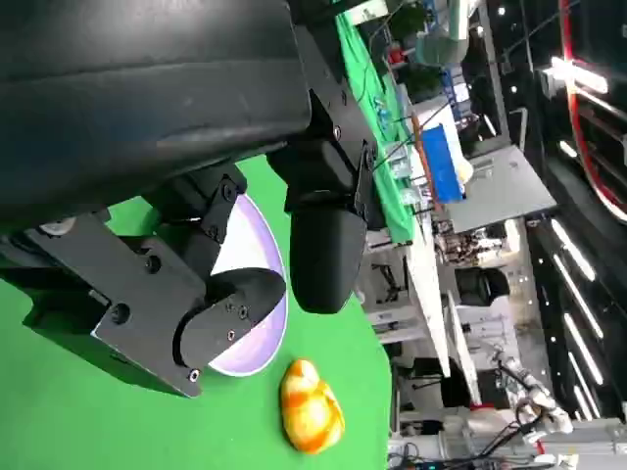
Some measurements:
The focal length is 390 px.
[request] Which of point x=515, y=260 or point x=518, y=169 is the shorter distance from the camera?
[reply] Point x=518, y=169
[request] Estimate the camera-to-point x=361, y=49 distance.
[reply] 1.11 meters
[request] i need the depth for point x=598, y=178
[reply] 4.62 meters
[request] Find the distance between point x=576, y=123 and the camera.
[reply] 4.81 meters
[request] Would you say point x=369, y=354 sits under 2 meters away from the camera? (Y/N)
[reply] Y
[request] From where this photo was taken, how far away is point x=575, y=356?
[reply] 4.32 meters
